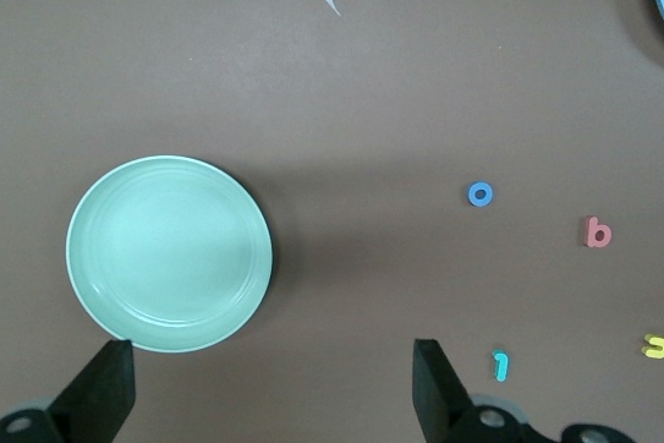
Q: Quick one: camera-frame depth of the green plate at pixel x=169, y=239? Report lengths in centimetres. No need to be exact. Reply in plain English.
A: The green plate at pixel x=169, y=239 has a depth from the camera of 48 centimetres.
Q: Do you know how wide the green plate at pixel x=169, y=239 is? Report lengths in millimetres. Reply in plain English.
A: The width across the green plate at pixel x=169, y=239 works out to 199 millimetres.
